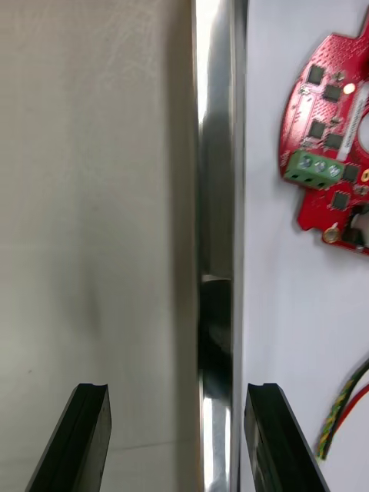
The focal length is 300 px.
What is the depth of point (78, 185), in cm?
11.1
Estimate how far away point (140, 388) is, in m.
0.132
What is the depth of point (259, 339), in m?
0.133
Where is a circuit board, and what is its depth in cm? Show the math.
Location: (319, 142)
Endpoints: (324, 41), (324, 241)
Span in the image = 241 - 41 = 200 px
True span ~ 7.5 cm
Distance = focal length * true span / span in the image = 300 * 7.5 / 200 = 11.2 cm
